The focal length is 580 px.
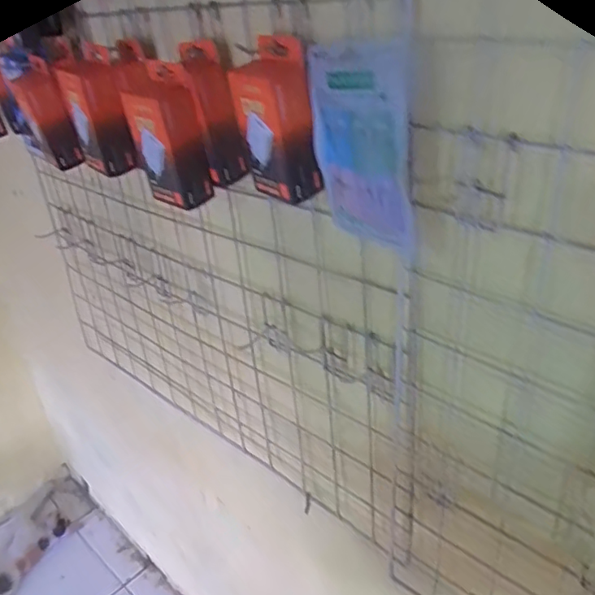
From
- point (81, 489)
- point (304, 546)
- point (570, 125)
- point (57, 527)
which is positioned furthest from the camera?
point (81, 489)

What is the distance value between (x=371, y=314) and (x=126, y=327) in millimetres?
522

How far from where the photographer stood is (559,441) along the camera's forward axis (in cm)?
46.5

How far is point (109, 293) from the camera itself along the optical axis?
0.933 m

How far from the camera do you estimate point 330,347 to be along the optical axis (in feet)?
1.941

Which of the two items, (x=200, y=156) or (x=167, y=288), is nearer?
(x=200, y=156)

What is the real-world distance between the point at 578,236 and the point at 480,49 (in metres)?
0.131

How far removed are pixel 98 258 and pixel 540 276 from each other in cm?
62.4

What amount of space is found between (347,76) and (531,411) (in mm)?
294

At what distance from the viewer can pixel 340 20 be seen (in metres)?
0.427

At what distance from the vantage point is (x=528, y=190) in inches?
14.74

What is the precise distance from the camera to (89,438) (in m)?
1.567

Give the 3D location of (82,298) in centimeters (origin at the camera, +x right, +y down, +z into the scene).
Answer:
(-38.1, 0.2, 103.6)

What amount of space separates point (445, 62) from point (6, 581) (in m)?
1.694

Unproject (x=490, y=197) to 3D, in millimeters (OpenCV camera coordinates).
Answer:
(127, -66, 386)

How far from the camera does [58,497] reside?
71.04 inches

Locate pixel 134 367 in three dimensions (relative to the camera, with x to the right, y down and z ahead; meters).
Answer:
(-0.276, 0.119, 0.988)

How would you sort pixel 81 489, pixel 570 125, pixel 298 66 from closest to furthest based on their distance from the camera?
pixel 570 125
pixel 298 66
pixel 81 489

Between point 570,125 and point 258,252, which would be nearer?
point 570,125

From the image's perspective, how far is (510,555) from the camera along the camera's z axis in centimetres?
52.8

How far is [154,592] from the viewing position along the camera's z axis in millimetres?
1539

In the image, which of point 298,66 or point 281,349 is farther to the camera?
point 281,349

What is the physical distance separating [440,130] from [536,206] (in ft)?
0.268
